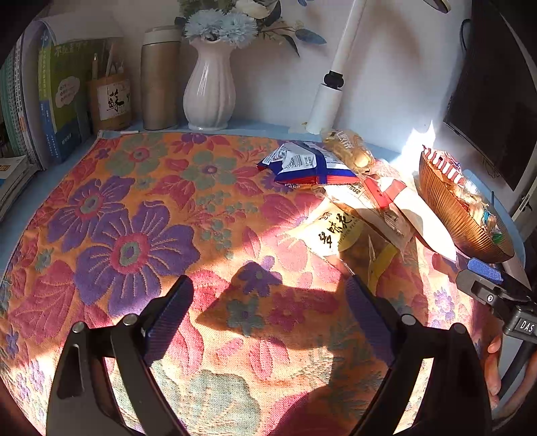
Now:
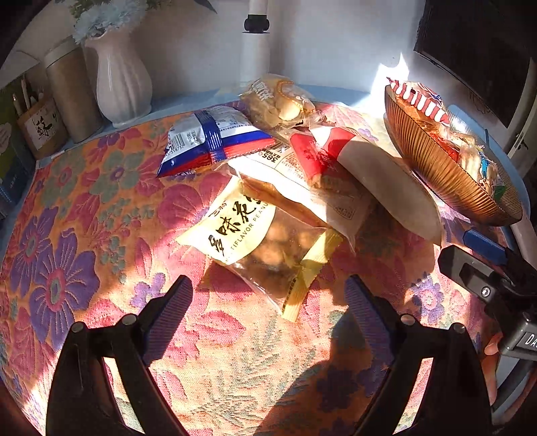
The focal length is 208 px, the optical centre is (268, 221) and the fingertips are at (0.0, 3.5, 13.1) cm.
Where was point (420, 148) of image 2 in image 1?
[442, 201]
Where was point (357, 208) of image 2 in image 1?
[405, 234]
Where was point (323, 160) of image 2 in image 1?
[387, 199]
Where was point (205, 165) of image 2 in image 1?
[310, 184]
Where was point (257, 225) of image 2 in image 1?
[353, 231]
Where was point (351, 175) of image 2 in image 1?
[401, 212]
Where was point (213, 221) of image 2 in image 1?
[324, 222]
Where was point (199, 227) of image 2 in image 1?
[311, 226]
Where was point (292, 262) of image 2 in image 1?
[371, 259]
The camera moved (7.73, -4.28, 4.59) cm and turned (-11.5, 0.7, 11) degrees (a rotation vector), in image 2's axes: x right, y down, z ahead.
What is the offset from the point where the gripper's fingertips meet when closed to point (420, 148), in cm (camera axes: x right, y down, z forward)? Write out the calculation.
In image 1: (442, 201)
Lens distortion: too large to triangulate
Depth ≈ 15.5 cm
Right of the camera ≈ 14.9 cm
Down from the camera ≈ -7.2 cm
Offset = (right, down, depth) - fingertips = (14.9, -7.2, 15.5) - (0.0, 3.5, 13.1) = (14.9, -10.7, 2.4) cm
Between the fingers? no
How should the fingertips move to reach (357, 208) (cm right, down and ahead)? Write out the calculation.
In image 1: (405, 234)
Lens distortion: too large to triangulate
Depth ≈ 14.5 cm
Right of the camera ≈ 6.7 cm
Down from the camera ≈ -1.0 cm
Offset = (right, down, depth) - fingertips = (6.7, -1.0, 14.5) - (0.0, 3.5, 13.1) = (6.7, -4.5, 1.4) cm
Between the fingers? no
